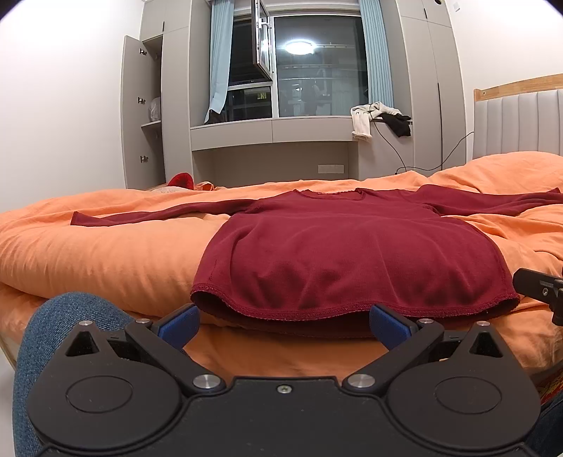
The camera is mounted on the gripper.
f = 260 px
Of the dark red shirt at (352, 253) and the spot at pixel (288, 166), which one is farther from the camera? The spot at pixel (288, 166)
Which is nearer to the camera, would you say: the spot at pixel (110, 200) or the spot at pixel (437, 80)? The spot at pixel (110, 200)
